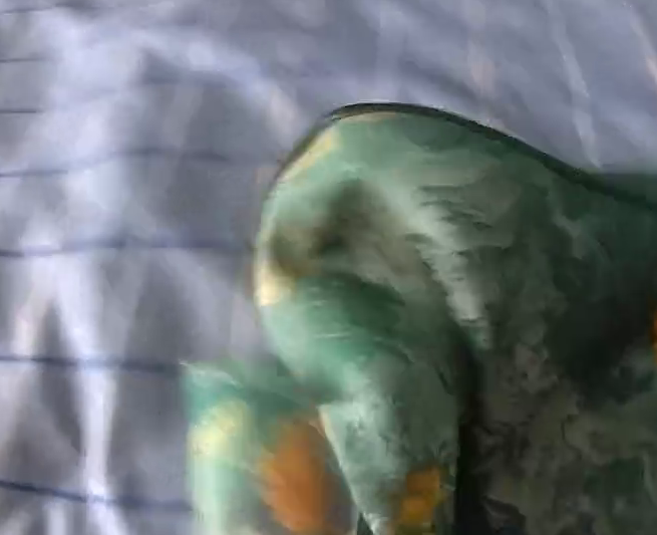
How far would I have to move to get from the surface at [45, 518] to the surface at [53, 448] in a straight line? Use inches.
1.0
How far would I have to move to get from the surface at [502, 62] to the surface at [70, 65] in a straight line? Use inches.
9.8
How far would I have to move to get from the surface at [331, 496] to the surface at [299, 432] in a straight line? Use inches.
0.6
